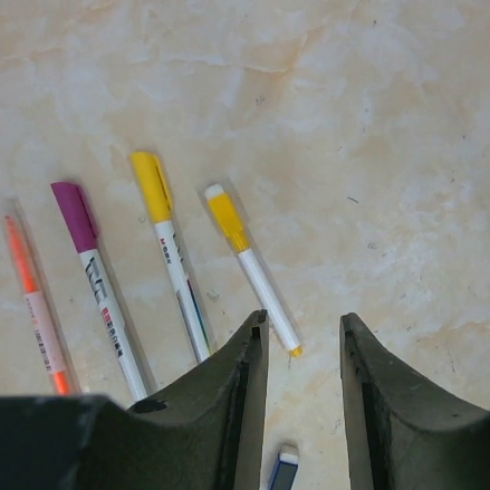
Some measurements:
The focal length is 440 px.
[request] In a swap of the yellow cap at pixel (x=147, y=166) and the purple-capped pen at pixel (x=70, y=198), is the yellow cap at pixel (x=147, y=166)'s trip across the image toward the right or left?
[reply] left
[request] If objects were handed over in order from the top of the image to the bottom, which of the orange pen at pixel (x=46, y=335) or the purple-capped pen at pixel (x=70, y=198) would be handed over last?
[reply] the orange pen
[request] Would moving the yellow cap at pixel (x=147, y=166) a bit to the right, as the camera sees it, bring it sideways closer to the purple-capped pen at pixel (x=70, y=198)?
[reply] no
